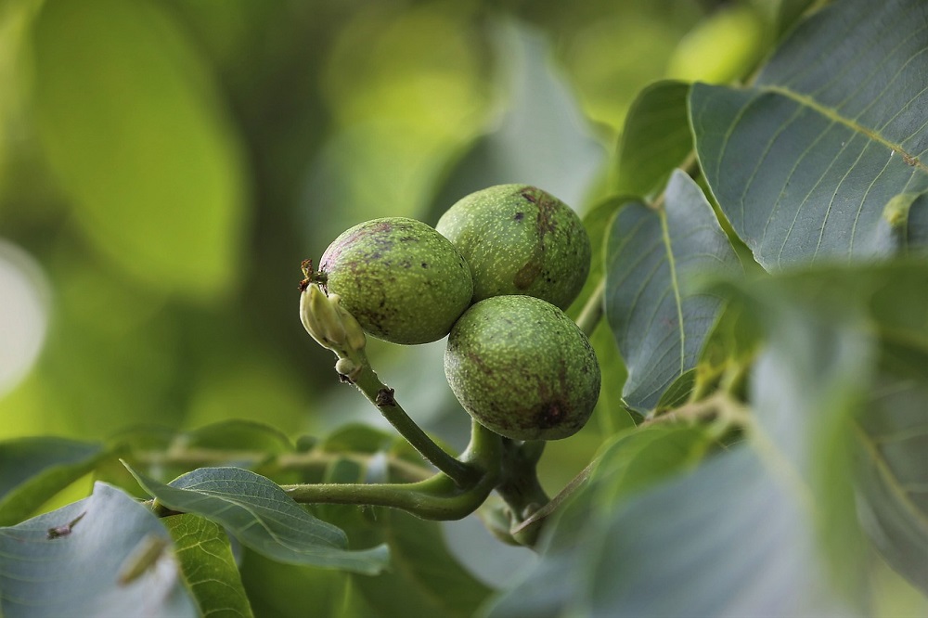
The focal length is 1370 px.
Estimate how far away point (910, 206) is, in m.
0.335
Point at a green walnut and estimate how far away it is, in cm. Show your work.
Location: (522, 367)
Endpoints: (456, 323), (589, 414)
Size in pixels = sqrt((589 - 456)^2 + (414 - 323)^2) = 161 px
Actual size: about 4.2 cm
Distance = focal length * actual size / size in pixels = 1370 * 4.2 / 161 = 35.7 cm
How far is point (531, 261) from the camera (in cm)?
38.7
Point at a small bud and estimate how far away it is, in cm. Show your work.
Location: (321, 318)
Endpoints: (306, 287), (338, 351)
Size in pixels = sqrt((338 - 306)^2 + (351 - 287)^2) = 72 px
Actual size: about 1.8 cm
Distance = focal length * actual size / size in pixels = 1370 * 1.8 / 72 = 34.2 cm
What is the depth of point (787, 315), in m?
0.267
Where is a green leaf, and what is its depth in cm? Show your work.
Location: (263, 518)
Endpoints: (127, 466), (383, 568)
Size in pixels = sqrt((383 - 127)^2 + (568 - 466)^2) = 276 px
Actual size: about 6.8 cm
Distance = focal length * actual size / size in pixels = 1370 * 6.8 / 276 = 33.8 cm
